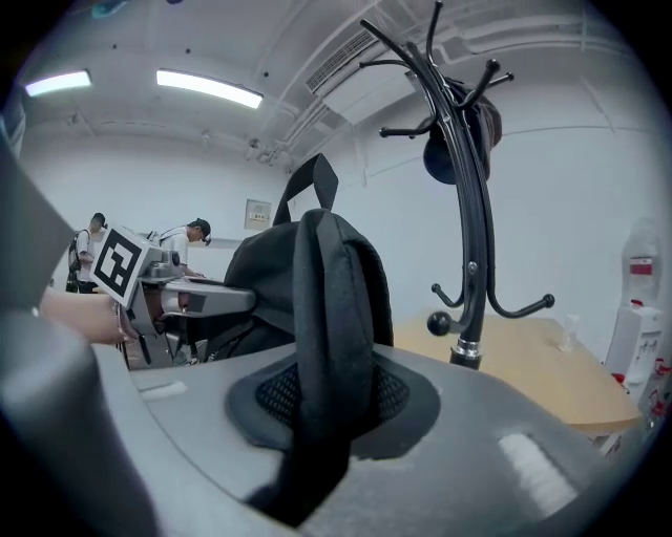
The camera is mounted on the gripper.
In camera coordinates, pixel (266, 177) has a depth of 2.56 meters.
From the camera, pixel (256, 200) is more distant than pixel (364, 402) by 2.42 meters.
Relative to pixel (383, 187), pixel (340, 151) is further back by 0.46 meters.
